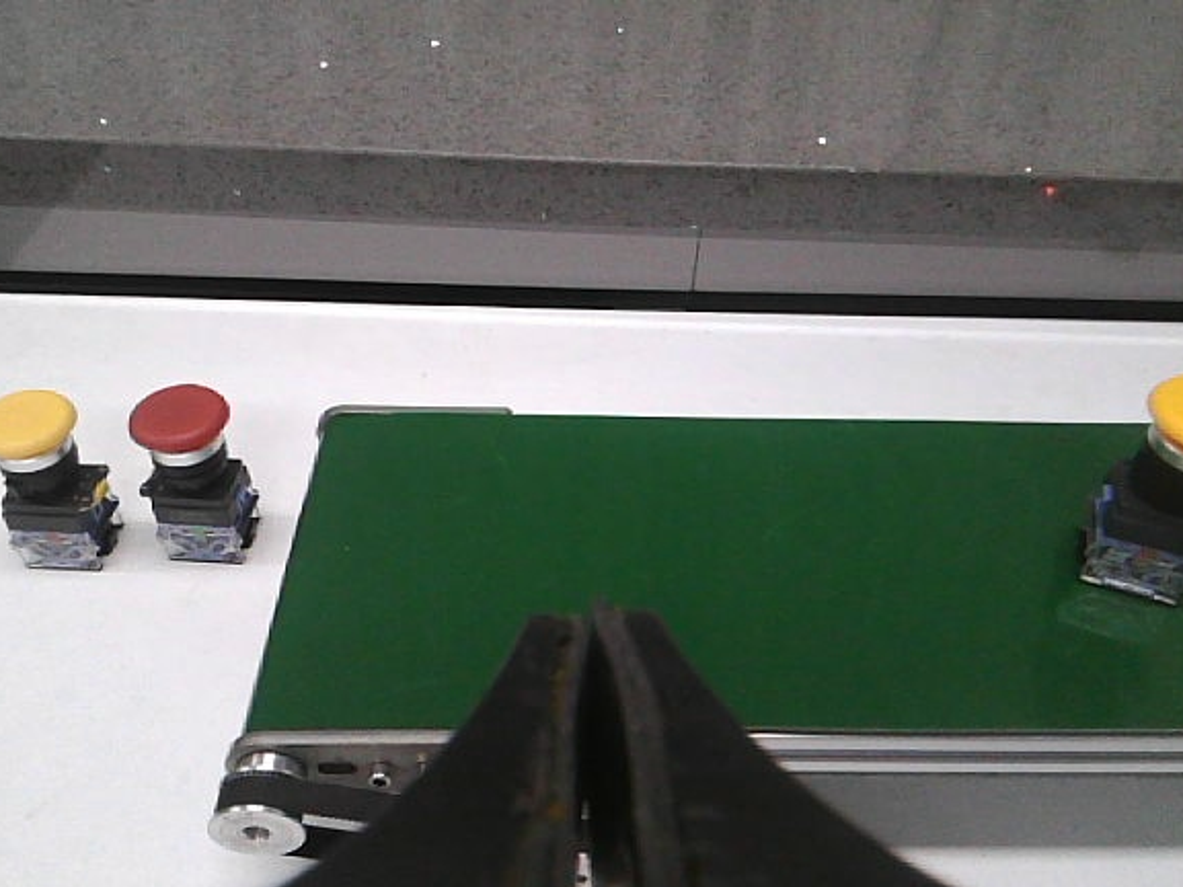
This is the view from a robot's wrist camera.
### The red button at (177, 419): how wide?
0.037 m.

### What is the distance between the camera and the red button at (177, 419)?
0.402 m.

